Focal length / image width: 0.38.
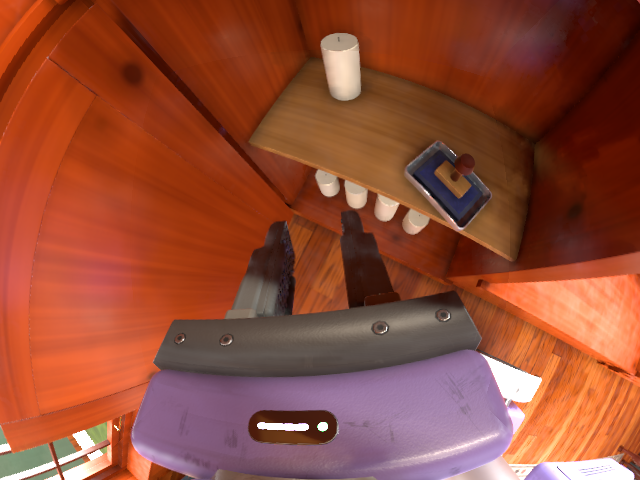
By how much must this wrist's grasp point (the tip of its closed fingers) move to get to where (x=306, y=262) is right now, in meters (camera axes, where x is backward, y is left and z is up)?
(-0.694, 0.046, -0.082)

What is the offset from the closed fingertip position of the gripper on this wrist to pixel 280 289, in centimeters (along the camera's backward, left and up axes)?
(4.1, 1.7, -2.7)

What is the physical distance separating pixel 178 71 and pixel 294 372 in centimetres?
36.5

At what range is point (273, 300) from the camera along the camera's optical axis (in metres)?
0.091

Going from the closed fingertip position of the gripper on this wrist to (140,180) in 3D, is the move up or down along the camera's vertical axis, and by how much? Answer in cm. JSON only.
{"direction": "up", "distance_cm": 7.2}

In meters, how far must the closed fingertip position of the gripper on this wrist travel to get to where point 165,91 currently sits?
0.266

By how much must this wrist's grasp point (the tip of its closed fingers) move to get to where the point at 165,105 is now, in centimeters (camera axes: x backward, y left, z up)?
(-7.2, 19.1, 16.4)

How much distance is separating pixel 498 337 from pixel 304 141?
3.026 ft

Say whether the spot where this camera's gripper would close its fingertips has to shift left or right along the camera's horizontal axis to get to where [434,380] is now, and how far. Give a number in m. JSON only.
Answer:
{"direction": "right", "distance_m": 0.027}

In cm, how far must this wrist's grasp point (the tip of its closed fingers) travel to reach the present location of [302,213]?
66.4

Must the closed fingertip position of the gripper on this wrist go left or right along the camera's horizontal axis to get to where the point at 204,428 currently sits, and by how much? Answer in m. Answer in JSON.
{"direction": "left", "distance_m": 0.024}

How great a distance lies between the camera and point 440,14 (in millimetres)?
233

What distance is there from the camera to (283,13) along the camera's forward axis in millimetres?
316

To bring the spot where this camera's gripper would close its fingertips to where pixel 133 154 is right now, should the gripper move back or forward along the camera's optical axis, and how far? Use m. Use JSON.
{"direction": "forward", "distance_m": 0.062}

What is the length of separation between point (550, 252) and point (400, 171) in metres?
0.284

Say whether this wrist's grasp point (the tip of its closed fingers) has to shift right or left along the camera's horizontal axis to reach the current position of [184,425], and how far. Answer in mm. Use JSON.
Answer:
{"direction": "left", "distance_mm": 30}

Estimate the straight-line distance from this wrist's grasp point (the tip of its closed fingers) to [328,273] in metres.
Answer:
0.686

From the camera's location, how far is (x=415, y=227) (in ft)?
2.140

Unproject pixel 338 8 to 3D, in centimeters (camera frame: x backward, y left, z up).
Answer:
(-30.7, -3.5, 43.8)

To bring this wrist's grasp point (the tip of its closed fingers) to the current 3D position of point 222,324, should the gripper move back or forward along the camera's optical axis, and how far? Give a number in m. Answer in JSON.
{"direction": "back", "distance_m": 0.086}
